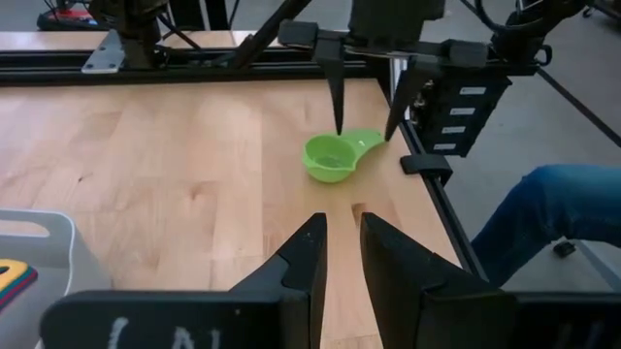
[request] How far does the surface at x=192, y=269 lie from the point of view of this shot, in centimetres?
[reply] Close to 28 cm.
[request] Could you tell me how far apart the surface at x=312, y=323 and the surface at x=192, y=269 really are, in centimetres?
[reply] Close to 24 cm.
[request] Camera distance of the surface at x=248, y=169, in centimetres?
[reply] It's about 36 cm away.
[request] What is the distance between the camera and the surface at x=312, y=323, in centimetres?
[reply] Roughly 7 cm.
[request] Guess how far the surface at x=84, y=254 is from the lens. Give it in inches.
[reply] It's about 9 in away.
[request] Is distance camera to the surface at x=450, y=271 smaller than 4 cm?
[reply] nope
